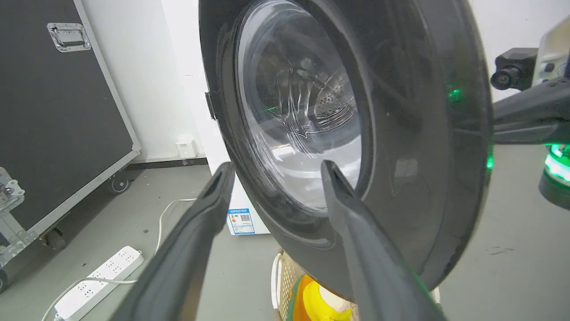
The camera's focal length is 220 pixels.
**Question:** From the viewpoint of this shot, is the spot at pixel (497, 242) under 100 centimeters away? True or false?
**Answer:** True.

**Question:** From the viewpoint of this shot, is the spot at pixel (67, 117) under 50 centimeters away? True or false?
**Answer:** False.

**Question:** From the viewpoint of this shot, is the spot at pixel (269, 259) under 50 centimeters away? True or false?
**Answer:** False.

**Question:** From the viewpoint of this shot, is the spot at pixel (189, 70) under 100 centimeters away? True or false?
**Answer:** True.

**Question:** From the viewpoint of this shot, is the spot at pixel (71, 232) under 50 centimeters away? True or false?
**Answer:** False.

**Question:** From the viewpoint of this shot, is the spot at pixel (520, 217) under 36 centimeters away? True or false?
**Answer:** False.

